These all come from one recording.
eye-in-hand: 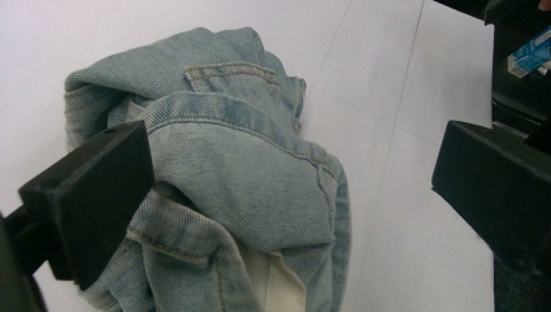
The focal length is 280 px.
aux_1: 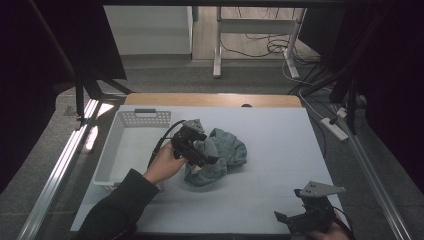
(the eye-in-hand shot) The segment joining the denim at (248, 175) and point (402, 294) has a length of 17 cm.
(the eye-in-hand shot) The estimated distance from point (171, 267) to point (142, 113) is 7 cm.
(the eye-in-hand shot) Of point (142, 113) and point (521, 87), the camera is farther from point (521, 87).
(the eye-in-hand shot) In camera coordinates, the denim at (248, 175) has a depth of 11 cm.
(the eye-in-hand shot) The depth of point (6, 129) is 21 cm.
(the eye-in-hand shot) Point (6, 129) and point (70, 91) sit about 12 cm from each other.
